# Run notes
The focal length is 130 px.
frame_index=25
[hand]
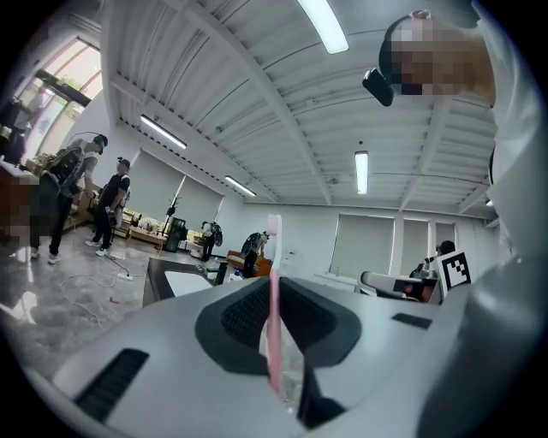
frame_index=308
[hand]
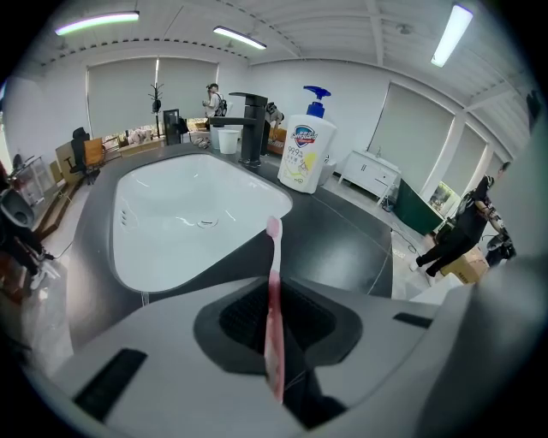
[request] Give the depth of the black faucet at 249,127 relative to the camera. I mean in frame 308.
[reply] 29 centimeters
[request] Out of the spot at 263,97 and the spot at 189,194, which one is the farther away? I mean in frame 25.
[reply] the spot at 189,194
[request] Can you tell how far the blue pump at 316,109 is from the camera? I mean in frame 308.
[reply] 18 centimeters
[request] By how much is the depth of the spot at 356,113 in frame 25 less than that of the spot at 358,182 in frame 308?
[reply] 116 centimeters
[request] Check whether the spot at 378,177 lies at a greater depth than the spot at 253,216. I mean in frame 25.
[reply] no
